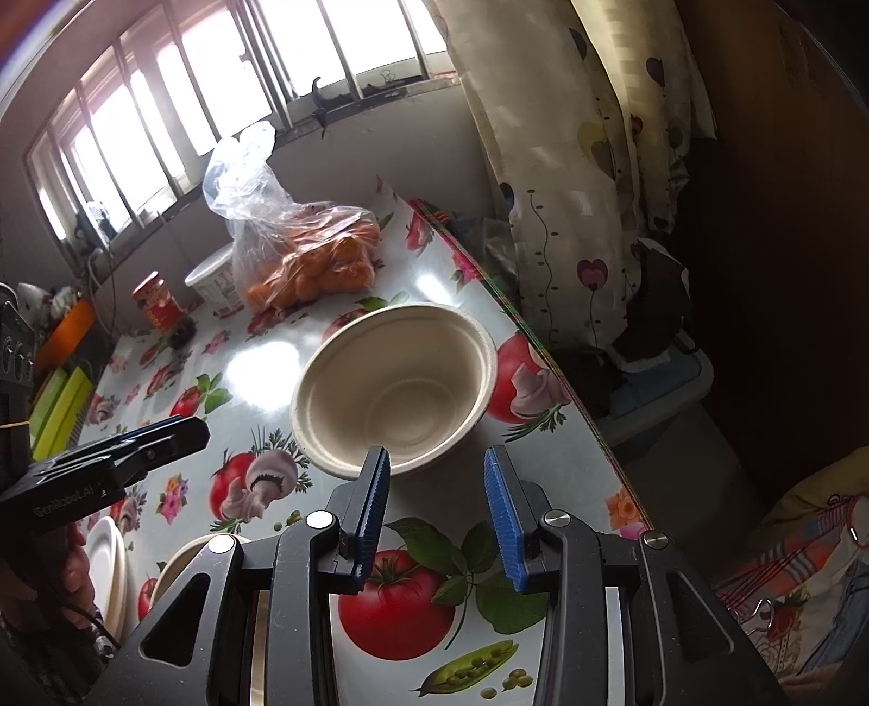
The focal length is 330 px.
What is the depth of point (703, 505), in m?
0.634
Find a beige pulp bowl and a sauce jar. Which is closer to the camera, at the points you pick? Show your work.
Beige pulp bowl: at (405, 380), depth ≈ 24.8 cm
Sauce jar: at (152, 295), depth ≈ 39.3 cm
Compare the depths: 24.8 < 39.3
Closer to the camera: beige pulp bowl
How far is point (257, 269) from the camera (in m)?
0.380
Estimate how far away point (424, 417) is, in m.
0.228
